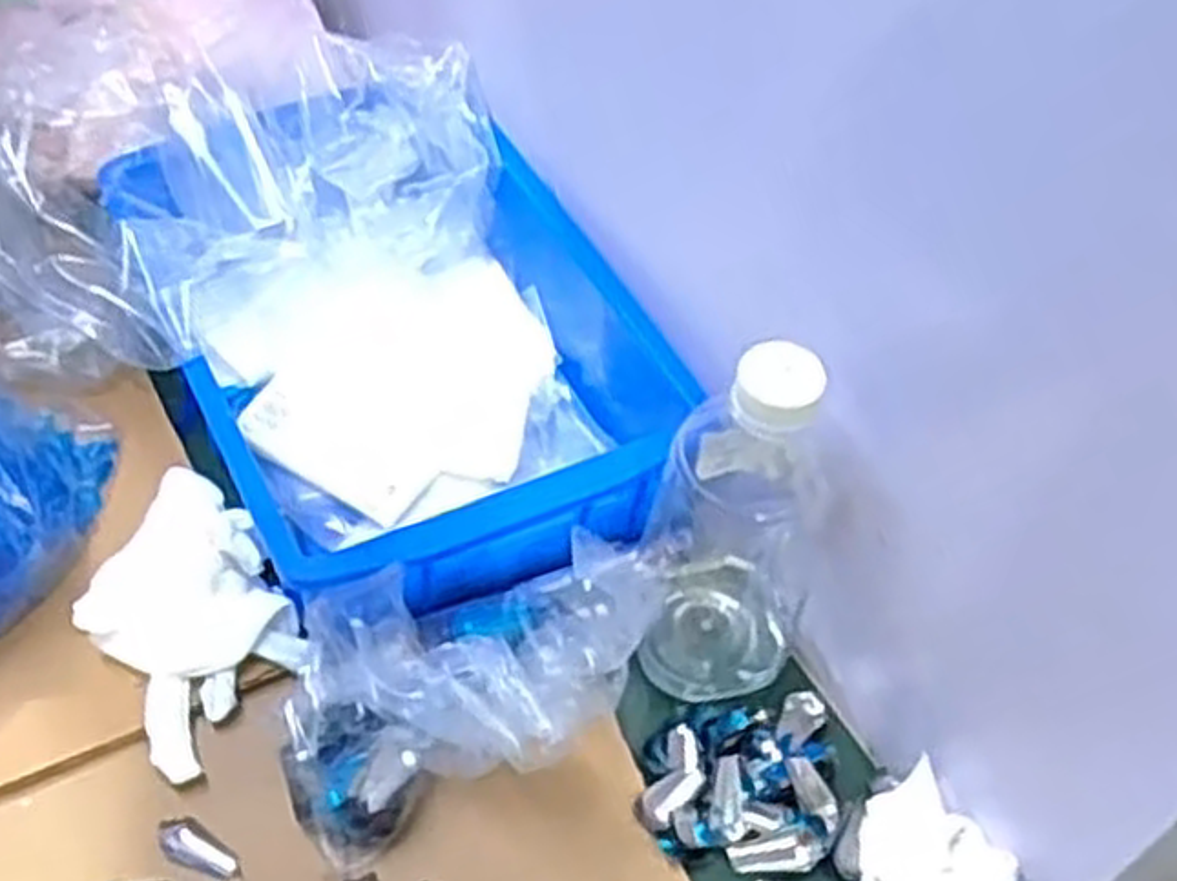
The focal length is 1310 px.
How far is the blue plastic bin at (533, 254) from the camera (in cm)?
66.9
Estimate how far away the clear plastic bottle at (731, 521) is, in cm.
55.3
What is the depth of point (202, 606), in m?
0.583
